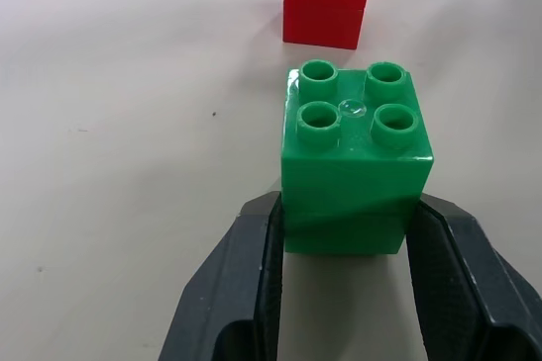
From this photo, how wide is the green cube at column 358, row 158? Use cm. Maybe 3 cm.
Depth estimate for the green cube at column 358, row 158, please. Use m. Estimated at 0.08 m.
